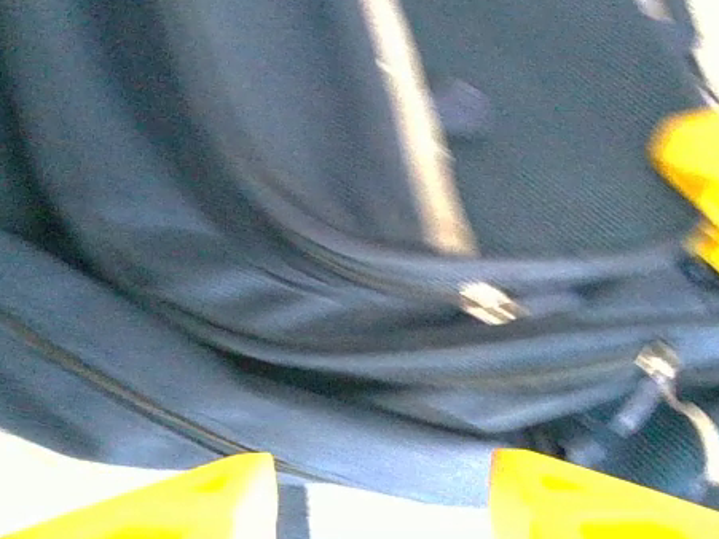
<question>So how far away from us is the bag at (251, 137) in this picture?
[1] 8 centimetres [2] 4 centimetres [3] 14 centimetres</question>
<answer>3</answer>
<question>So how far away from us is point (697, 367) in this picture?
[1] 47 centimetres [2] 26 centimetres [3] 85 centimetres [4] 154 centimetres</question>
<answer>2</answer>
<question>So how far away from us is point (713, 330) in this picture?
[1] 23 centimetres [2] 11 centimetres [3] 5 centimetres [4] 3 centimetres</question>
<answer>1</answer>
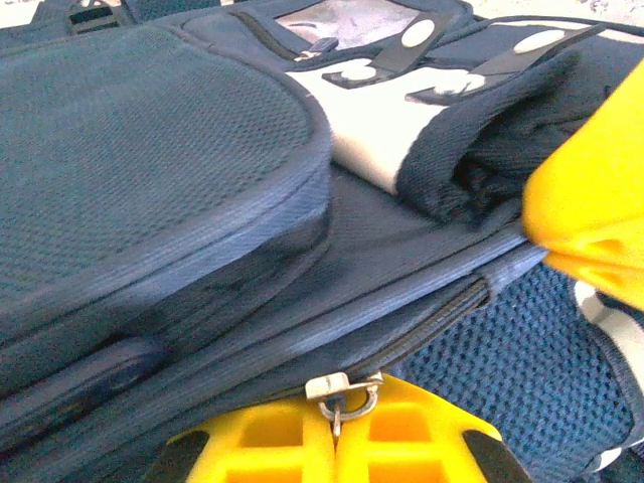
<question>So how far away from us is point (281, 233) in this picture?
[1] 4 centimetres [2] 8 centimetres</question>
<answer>2</answer>
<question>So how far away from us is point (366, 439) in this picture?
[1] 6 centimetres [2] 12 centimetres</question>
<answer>1</answer>
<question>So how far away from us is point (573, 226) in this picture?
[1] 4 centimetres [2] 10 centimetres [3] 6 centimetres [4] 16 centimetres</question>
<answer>3</answer>
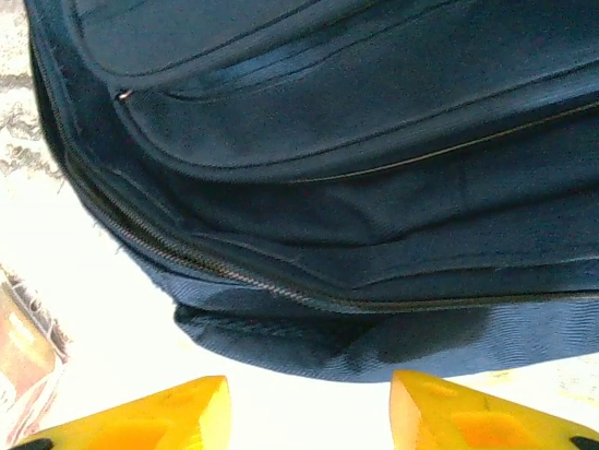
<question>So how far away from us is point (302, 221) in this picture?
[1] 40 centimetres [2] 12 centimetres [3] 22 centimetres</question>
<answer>2</answer>
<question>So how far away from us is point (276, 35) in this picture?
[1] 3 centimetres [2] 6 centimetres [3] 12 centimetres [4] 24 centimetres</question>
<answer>3</answer>
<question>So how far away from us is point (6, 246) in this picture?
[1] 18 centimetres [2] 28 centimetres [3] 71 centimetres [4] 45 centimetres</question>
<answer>2</answer>
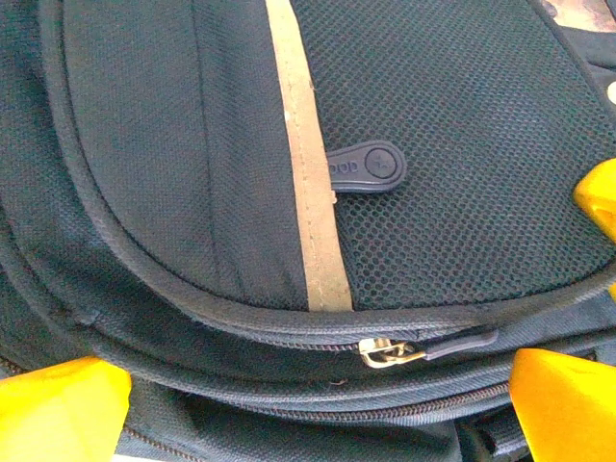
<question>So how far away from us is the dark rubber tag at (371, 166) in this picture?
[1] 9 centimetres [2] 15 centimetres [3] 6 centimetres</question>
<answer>1</answer>
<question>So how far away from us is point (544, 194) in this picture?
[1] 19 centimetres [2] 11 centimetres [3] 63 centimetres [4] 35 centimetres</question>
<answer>2</answer>
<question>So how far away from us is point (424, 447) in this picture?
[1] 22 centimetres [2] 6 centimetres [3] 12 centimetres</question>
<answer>3</answer>
